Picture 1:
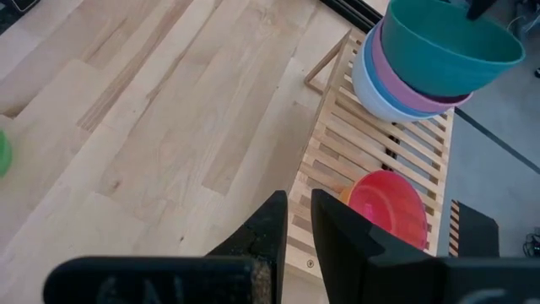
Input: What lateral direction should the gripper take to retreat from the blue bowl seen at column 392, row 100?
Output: left
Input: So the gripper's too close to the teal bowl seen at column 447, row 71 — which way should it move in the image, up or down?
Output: down
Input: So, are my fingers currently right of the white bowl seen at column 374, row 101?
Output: nope
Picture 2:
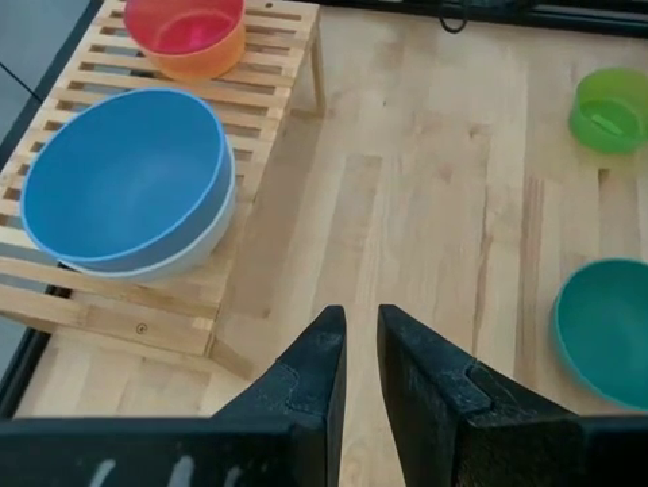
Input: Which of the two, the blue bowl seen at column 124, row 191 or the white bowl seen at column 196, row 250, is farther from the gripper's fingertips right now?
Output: the blue bowl
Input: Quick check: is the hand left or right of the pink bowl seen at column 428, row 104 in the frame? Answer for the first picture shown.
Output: left
